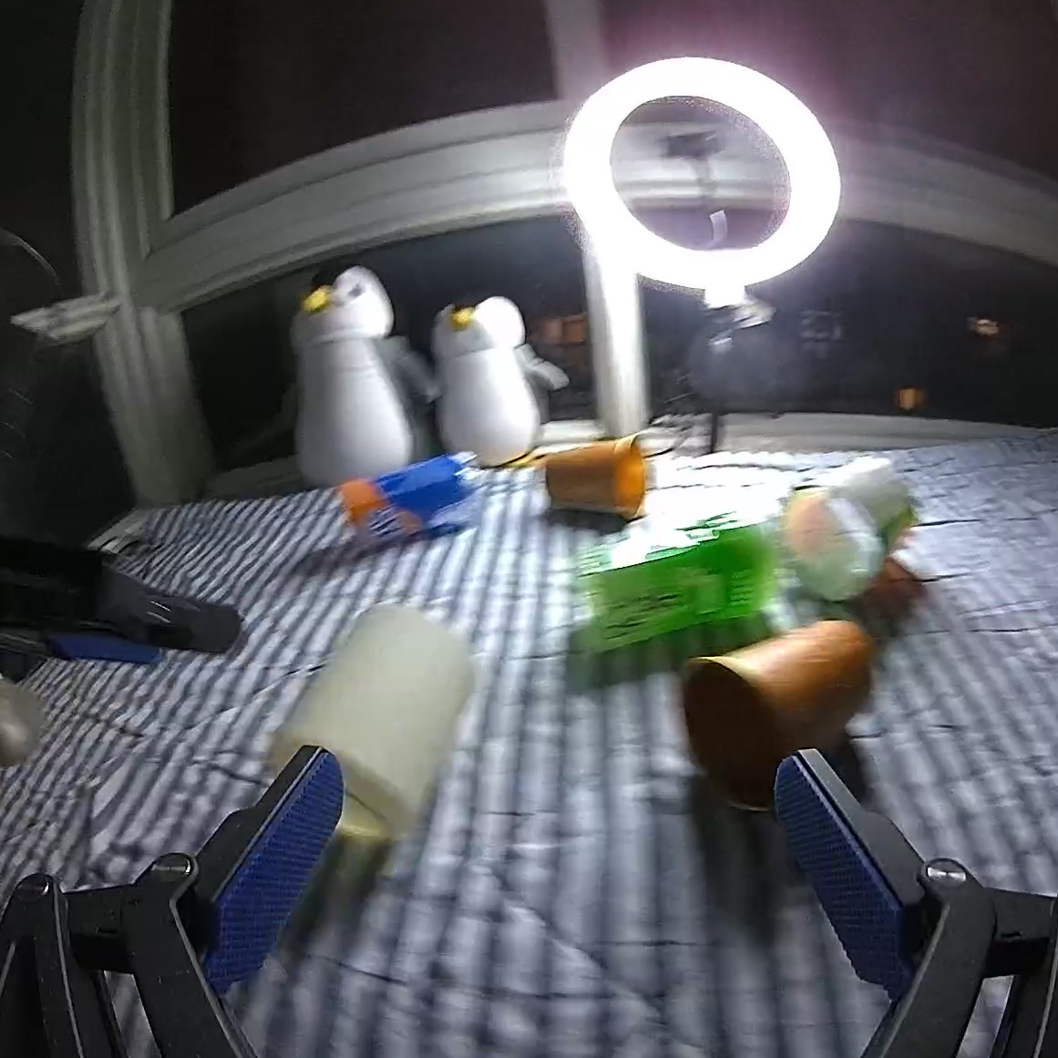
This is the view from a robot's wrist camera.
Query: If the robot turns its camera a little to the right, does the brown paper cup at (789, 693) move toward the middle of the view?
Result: Yes.
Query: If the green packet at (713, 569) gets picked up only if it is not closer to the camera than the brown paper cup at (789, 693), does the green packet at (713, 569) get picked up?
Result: Yes.
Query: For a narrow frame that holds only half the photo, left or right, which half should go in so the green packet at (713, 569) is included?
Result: Right.
